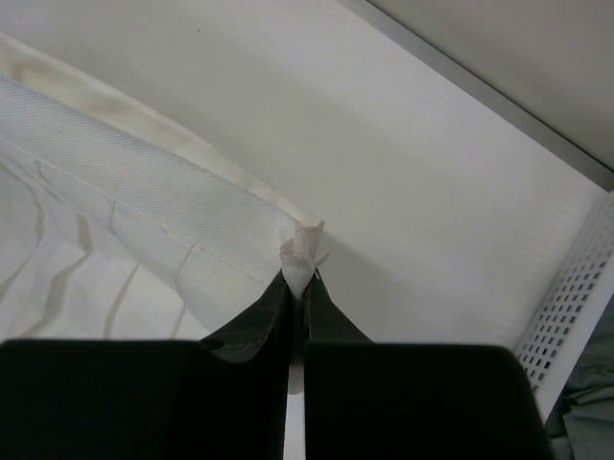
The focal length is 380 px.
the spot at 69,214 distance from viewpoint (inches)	12
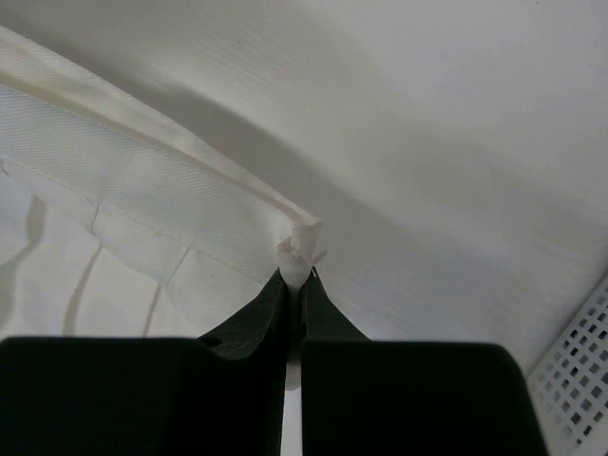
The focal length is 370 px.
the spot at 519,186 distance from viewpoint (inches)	11
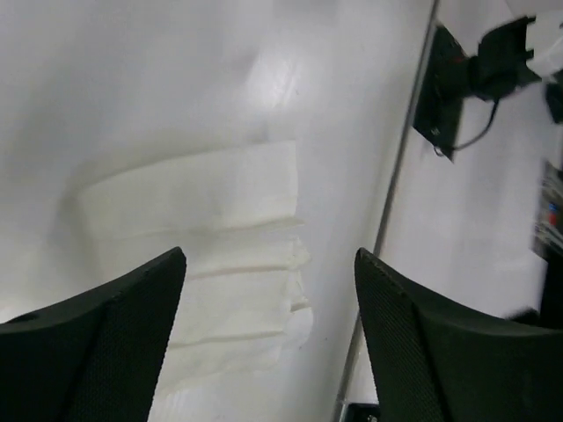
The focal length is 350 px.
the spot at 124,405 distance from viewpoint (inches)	4
